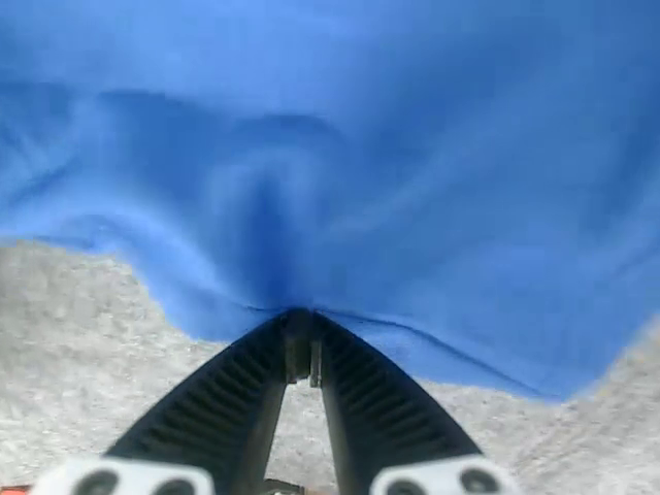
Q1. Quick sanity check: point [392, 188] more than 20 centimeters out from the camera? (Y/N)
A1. N

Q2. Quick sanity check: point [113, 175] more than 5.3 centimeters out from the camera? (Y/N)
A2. Y

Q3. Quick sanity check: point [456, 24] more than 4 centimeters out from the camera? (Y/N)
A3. Y

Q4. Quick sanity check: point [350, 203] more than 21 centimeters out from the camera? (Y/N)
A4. N

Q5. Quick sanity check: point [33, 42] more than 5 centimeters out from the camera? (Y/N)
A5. Y

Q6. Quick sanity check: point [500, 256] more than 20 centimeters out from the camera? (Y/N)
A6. N

